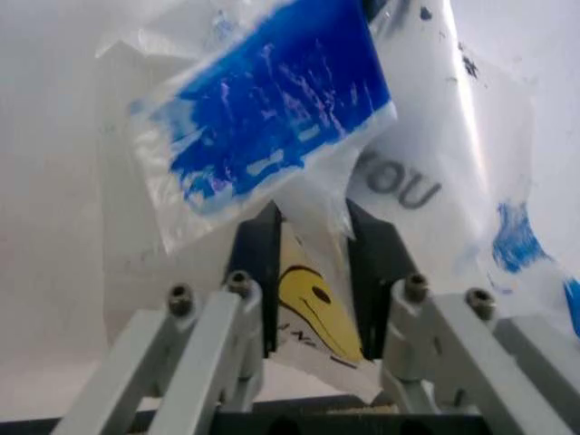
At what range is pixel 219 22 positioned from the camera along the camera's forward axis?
0.157 m

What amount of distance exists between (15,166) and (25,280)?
0.104 m

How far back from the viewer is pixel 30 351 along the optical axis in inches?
12.58

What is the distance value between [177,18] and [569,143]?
1.174 ft

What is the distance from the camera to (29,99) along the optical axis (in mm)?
173

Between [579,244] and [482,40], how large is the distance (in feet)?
1.169

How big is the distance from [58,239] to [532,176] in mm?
447

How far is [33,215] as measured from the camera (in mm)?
220

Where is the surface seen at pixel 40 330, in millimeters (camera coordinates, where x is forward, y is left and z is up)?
(303, 256, -87)

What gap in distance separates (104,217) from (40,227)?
48mm

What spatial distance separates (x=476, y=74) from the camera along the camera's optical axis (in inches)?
8.38

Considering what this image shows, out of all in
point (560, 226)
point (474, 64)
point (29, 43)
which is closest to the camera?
point (29, 43)

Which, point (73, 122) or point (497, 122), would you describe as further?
point (497, 122)

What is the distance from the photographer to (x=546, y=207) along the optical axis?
0.341 meters

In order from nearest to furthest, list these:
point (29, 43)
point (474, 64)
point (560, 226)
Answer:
point (29, 43), point (474, 64), point (560, 226)

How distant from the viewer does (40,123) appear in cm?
18.2

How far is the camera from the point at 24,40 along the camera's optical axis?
6.14 inches

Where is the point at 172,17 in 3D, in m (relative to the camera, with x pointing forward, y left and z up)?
(0.161, 0.063, 0.083)

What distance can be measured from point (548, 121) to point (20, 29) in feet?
1.272

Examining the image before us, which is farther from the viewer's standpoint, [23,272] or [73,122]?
[23,272]

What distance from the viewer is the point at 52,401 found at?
0.393 meters

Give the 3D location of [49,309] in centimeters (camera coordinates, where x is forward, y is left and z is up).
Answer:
(28.6, 23.3, -6.7)

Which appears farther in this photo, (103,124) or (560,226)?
(560,226)
